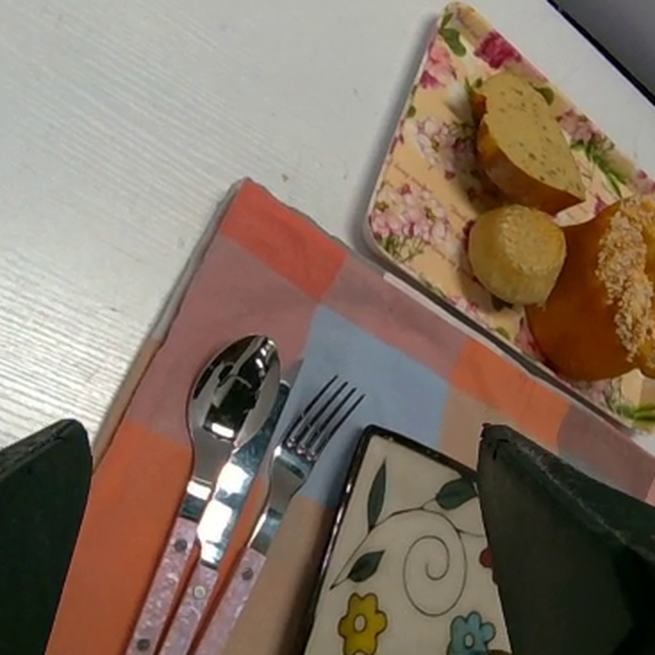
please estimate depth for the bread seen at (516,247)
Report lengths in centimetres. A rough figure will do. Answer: 44
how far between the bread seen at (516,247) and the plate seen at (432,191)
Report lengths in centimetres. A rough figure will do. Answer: 7
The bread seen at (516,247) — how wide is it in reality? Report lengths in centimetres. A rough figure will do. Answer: 6
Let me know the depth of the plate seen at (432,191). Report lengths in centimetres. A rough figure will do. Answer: 46
